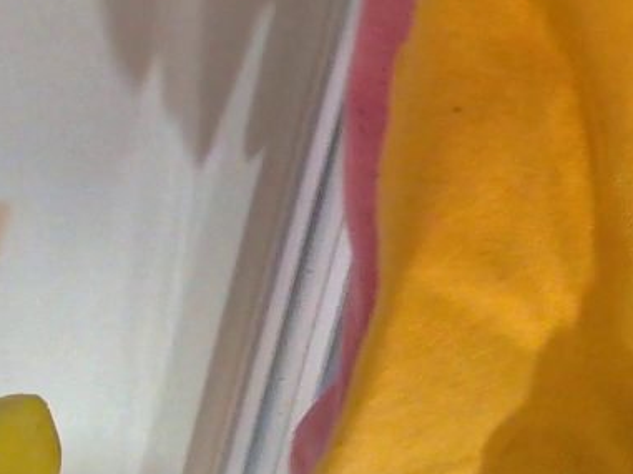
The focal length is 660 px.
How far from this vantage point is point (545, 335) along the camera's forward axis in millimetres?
129

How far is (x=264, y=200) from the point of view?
0.961ft

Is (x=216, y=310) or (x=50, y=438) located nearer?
(x=50, y=438)

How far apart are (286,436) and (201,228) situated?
95mm

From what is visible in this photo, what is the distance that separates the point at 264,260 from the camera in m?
0.29

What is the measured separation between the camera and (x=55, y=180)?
195 millimetres

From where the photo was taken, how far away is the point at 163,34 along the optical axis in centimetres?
21.2

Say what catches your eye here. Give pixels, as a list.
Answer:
- salmon-pink shirt [377,105]

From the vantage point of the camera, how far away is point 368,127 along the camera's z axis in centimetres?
14.7

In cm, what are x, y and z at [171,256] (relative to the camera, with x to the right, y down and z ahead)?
(-5.4, 0.7, 25.4)

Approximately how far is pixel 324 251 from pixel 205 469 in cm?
11.2

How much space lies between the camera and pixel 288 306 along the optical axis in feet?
0.93

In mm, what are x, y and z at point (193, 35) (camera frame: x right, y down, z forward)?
(-42, -69, 224)

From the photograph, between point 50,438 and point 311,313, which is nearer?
point 50,438

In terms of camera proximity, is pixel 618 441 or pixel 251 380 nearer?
pixel 618 441

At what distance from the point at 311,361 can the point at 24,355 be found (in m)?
0.12

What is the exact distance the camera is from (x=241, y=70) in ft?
0.83

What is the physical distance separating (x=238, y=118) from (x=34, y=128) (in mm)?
92
